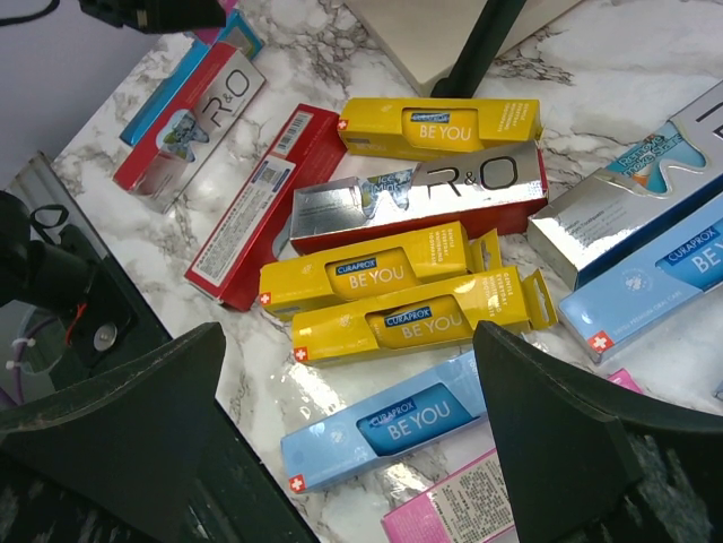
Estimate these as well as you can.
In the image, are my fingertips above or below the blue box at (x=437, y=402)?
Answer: Above
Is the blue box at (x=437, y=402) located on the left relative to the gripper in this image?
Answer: No
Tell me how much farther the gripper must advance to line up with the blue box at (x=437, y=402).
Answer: Approximately 34 mm
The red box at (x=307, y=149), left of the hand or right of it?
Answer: Left
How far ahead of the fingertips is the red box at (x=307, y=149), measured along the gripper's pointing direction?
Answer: Approximately 240 mm
